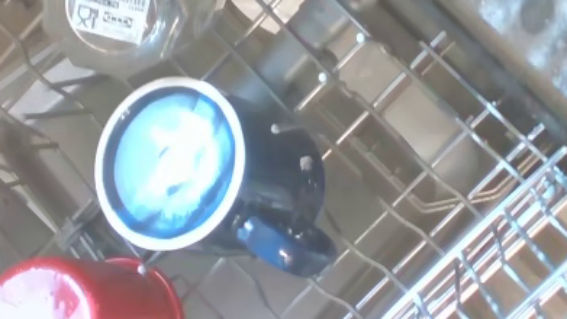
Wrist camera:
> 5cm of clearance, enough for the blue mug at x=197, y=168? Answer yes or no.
No.
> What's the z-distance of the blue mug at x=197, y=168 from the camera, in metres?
About 0.428m.
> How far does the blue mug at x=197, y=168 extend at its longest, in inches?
About 4.8in.
